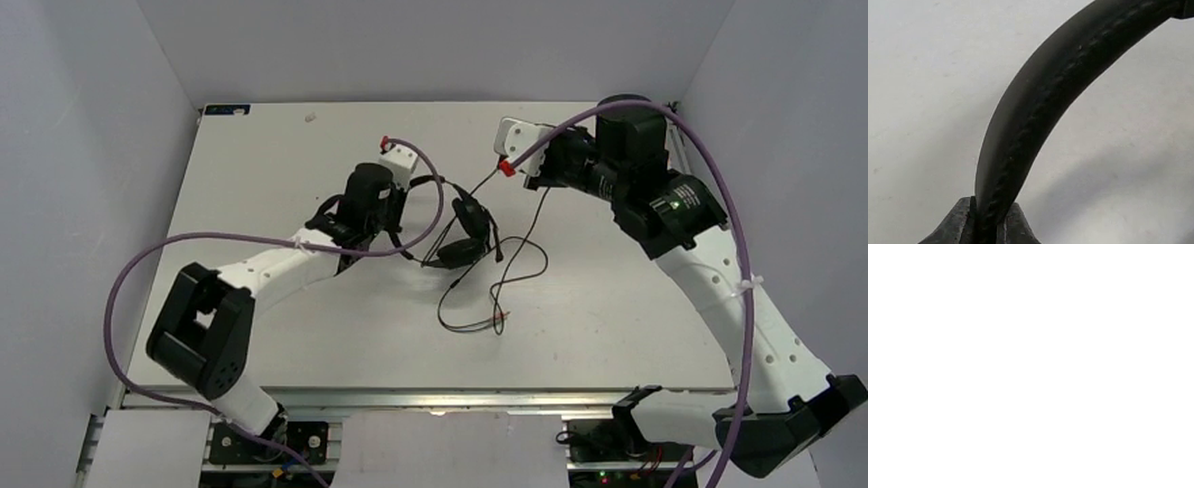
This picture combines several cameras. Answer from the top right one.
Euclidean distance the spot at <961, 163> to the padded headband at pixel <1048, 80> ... 0.183 meters
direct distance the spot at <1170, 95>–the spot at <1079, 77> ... 0.184 meters
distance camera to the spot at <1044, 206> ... 0.271 meters
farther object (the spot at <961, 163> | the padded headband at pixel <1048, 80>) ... the spot at <961, 163>
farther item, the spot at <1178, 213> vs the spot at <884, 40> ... the spot at <884, 40>
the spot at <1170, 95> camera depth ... 0.280 meters
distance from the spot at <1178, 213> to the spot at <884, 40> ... 0.231 meters
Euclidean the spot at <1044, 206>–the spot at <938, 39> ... 0.139 meters
